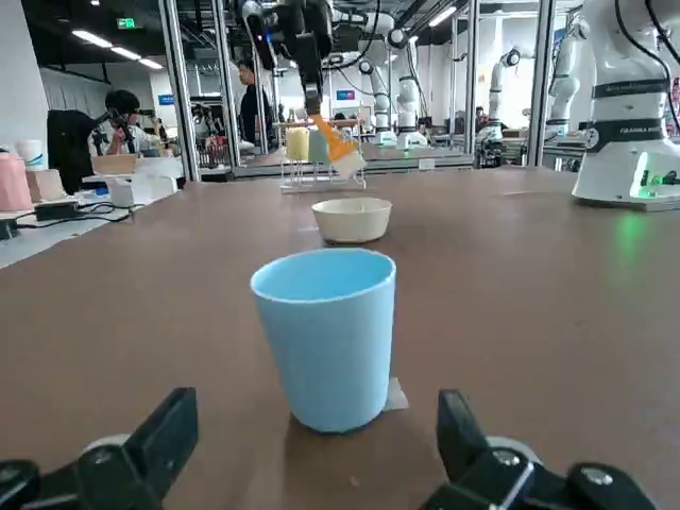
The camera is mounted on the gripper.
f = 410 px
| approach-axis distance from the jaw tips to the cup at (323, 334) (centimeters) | 4.3 |
